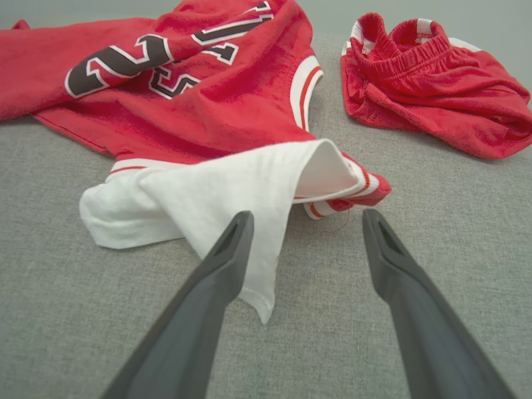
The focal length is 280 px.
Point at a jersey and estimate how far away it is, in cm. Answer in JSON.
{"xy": [425, 84], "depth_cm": 21.3}
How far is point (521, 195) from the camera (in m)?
0.199
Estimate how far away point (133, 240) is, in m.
0.153
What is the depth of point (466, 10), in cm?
59.9
